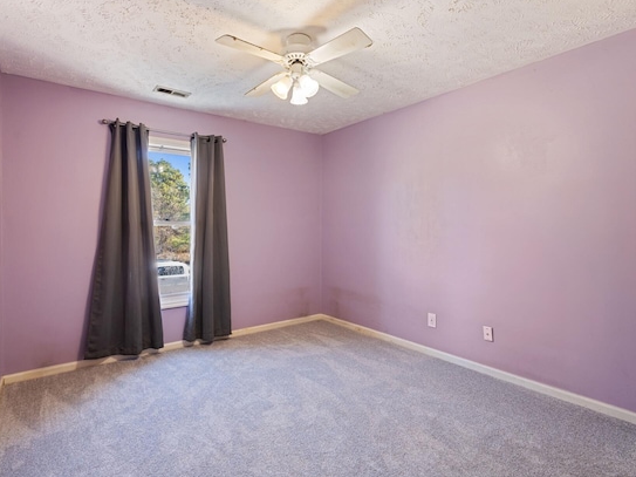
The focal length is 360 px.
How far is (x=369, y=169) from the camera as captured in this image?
157 inches

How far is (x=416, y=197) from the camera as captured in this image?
353cm

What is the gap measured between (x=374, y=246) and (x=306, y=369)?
158cm

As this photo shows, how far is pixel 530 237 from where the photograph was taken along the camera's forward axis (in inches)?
108

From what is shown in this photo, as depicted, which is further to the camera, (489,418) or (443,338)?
(443,338)

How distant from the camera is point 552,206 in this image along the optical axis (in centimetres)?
262

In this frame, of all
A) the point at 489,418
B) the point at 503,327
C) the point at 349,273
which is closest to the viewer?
the point at 489,418

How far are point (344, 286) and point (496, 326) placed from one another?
1.81 meters

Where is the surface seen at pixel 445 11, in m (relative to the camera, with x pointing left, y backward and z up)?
(-0.71, -2.02, 1.27)

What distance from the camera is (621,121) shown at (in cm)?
231

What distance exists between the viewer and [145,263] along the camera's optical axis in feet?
10.6

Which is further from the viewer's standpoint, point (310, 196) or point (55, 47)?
point (310, 196)

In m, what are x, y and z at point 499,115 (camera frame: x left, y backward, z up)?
(-1.43, -2.90, 0.98)

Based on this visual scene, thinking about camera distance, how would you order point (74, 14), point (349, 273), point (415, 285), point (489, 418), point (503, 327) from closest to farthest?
1. point (74, 14)
2. point (489, 418)
3. point (503, 327)
4. point (415, 285)
5. point (349, 273)

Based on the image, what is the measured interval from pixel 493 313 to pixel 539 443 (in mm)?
1079

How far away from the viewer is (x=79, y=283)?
297 cm

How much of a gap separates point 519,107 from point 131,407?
353 centimetres

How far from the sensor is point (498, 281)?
2.94 metres

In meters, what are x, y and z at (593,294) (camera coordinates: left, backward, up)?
(-1.81, -2.45, -0.37)

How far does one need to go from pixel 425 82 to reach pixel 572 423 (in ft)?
8.61

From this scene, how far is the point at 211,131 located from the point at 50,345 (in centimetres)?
247

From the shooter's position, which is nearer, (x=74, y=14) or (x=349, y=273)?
(x=74, y=14)

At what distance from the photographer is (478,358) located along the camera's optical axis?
3.08 meters
